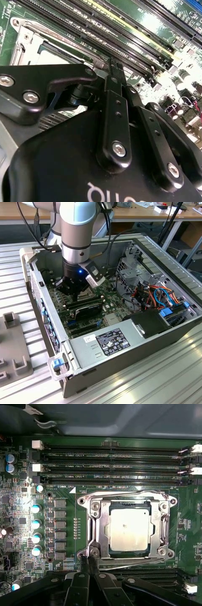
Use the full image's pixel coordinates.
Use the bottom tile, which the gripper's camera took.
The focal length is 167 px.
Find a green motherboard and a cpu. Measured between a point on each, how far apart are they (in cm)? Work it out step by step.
Green motherboard: at (9, 509), depth ≈ 16.6 cm
Cpu: at (131, 529), depth ≈ 16.6 cm
Offset across the image ≈ 12.3 cm
Depth offset = 16.6 − 16.6 = 0.0 cm
Straight-line distance = √(offset across the image² + depth offset²) = √(12.3² + 0.0²) = 12.3 cm
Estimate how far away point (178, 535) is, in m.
0.178
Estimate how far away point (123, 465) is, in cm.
16.7
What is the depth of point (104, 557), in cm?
16.9
